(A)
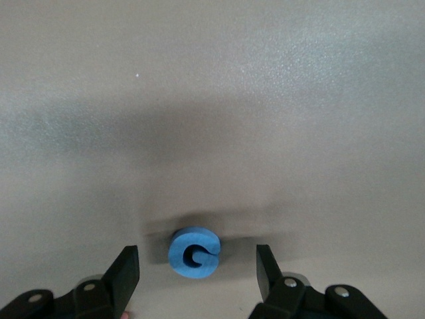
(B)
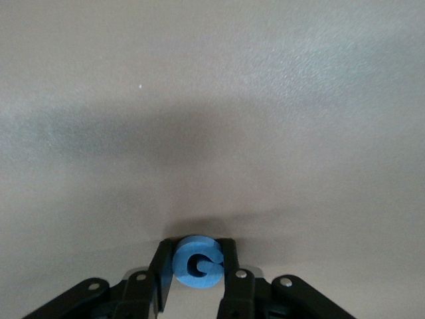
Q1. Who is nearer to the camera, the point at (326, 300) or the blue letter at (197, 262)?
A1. the point at (326, 300)

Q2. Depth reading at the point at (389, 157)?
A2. 0.144 meters

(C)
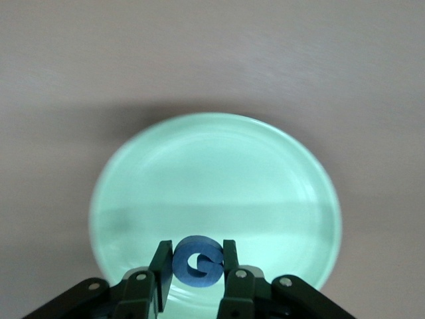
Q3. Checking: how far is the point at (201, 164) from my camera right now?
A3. 0.214 meters

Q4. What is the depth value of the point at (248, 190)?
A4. 0.218 meters

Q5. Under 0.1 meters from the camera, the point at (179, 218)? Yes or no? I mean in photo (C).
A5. no

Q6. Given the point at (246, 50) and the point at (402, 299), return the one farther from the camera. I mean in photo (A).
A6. the point at (402, 299)

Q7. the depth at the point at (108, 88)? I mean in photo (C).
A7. 0.204 meters

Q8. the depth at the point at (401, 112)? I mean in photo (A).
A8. 0.141 meters

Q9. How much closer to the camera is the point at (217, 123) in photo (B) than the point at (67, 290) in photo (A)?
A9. 0.025 meters

